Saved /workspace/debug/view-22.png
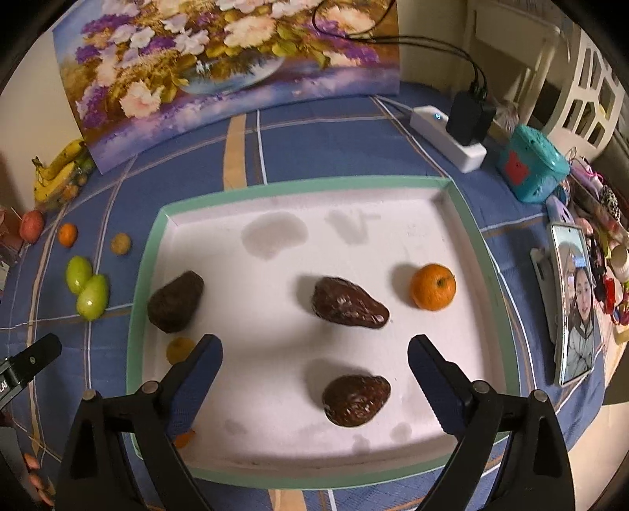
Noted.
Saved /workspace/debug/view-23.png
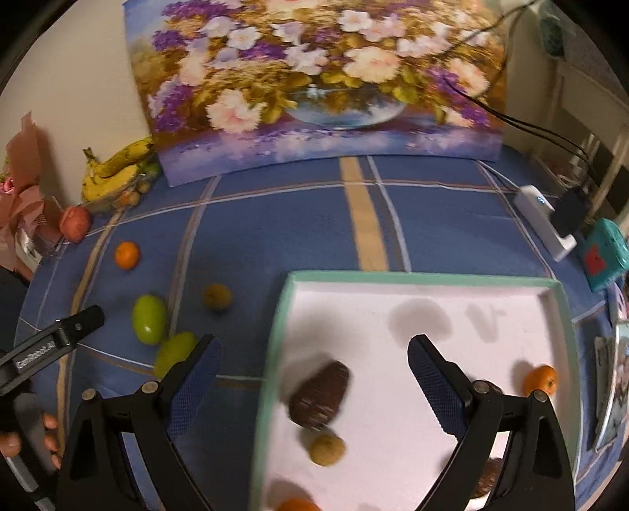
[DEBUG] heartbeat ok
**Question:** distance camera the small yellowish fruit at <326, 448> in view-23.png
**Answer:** The camera sees the small yellowish fruit at <326, 448> in view-23.png at a depth of 13.0 cm.

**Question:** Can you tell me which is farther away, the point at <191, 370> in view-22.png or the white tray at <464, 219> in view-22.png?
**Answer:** Comparing the point at <191, 370> in view-22.png with the white tray at <464, 219> in view-22.png, the object at greater depth is the white tray at <464, 219> in view-22.png.

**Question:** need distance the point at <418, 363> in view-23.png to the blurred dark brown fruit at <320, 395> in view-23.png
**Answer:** A straight line from the point at <418, 363> in view-23.png to the blurred dark brown fruit at <320, 395> in view-23.png would be 7.7 cm long.

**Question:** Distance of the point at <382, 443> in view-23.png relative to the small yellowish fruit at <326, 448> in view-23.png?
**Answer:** The direct distance between the small yellowish fruit at <326, 448> in view-23.png and the point at <382, 443> in view-23.png works out to 4.6 cm.

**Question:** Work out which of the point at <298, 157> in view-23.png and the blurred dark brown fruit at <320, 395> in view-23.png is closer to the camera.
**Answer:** In the comparison between the point at <298, 157> in view-23.png and the blurred dark brown fruit at <320, 395> in view-23.png, the closer to the camera is the blurred dark brown fruit at <320, 395> in view-23.png.

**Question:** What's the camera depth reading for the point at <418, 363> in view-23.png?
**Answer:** The point at <418, 363> in view-23.png appears at a camera distance of 9.3 cm.

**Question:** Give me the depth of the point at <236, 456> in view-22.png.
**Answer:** The point at <236, 456> in view-22.png sits 13.3 cm from the camera.

